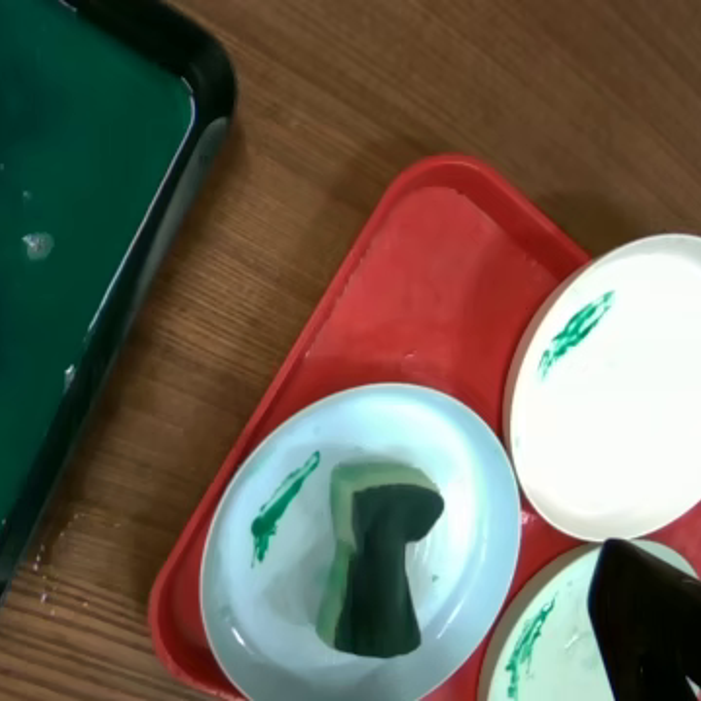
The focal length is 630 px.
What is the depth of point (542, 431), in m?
0.372
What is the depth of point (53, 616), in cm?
29.6
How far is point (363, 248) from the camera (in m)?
0.316
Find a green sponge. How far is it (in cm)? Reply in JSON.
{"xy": [386, 503], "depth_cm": 30.7}
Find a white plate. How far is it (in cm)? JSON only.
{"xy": [396, 421], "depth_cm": 33.7}
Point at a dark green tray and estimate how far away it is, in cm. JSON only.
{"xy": [49, 129], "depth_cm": 26.5}
